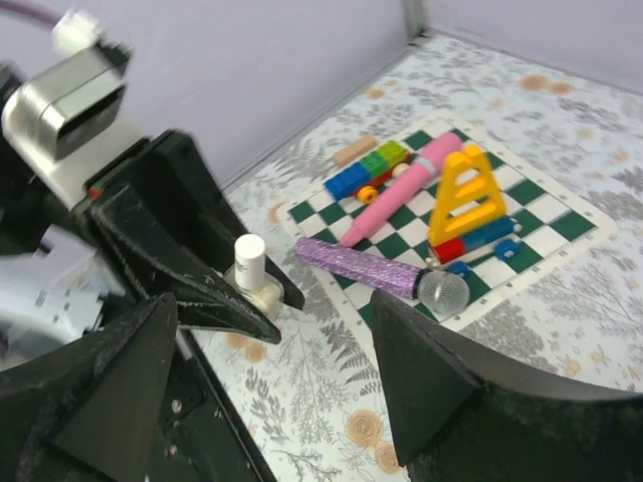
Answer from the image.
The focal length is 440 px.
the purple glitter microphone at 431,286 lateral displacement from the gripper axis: Right by 0.183 metres.
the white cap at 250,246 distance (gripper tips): 0.081 metres.
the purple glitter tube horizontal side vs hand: Right.
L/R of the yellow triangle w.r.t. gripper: Right.
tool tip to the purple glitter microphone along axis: 0.205 metres.
